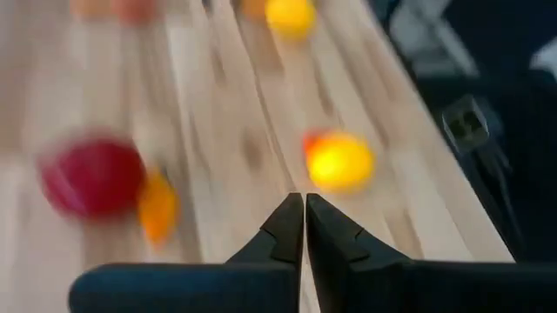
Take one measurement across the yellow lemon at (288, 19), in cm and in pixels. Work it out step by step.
True span ≈ 6.2 cm
Edge pixels: (267, 19), (314, 19)
Span in the image = 314 − 267 = 47 px
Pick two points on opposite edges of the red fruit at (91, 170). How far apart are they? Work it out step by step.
True span ≈ 5.6 cm
Edge pixels: (86, 139), (100, 216)
Span in the image = √((100 − 86)² + (216 − 139)²) = 78 px
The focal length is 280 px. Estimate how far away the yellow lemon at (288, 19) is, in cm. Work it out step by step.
Distance = focal length × true span ÷ span in the image = 280 × 6.2 ÷ 47 = 36.9 cm
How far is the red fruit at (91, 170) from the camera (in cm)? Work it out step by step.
Distance = focal length × true span ÷ span in the image = 280 × 5.6 ÷ 78 = 20.1 cm
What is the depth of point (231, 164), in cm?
27.9
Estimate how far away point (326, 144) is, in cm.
27.0
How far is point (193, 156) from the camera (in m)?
0.274
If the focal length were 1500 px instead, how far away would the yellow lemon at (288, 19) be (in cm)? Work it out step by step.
Distance = focal length × true span ÷ span in the image = 1500 × 6.2 ÷ 47 = 197.9 cm
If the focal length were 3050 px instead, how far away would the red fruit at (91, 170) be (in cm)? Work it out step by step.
Distance = focal length × true span ÷ span in the image = 3050 × 5.6 ÷ 78 = 219.0 cm
